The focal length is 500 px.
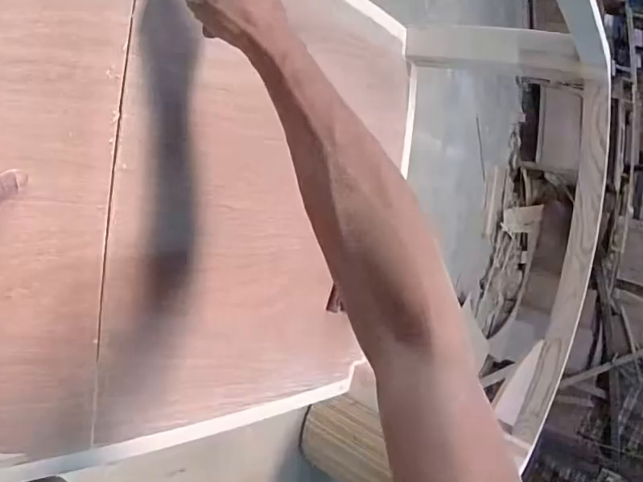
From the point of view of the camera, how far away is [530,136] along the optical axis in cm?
312.1

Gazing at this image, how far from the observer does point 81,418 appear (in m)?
0.428

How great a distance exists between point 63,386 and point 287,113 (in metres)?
0.323

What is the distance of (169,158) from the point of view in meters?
0.472

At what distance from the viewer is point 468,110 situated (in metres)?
2.569

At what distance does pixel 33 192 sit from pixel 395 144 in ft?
1.947

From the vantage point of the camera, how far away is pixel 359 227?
0.985 feet

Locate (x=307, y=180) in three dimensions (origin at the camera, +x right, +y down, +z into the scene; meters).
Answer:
(-0.008, -0.041, 0.336)

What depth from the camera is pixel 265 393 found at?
650 millimetres

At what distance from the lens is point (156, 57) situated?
0.433 m

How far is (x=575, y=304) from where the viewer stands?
694mm

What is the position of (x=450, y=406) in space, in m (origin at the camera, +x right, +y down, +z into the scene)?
(0.070, 0.079, 0.238)

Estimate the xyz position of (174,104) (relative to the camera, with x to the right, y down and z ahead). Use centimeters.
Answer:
(-13.7, -13.8, 46.4)

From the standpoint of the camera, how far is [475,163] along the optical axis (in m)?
2.660

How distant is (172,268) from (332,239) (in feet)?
0.785
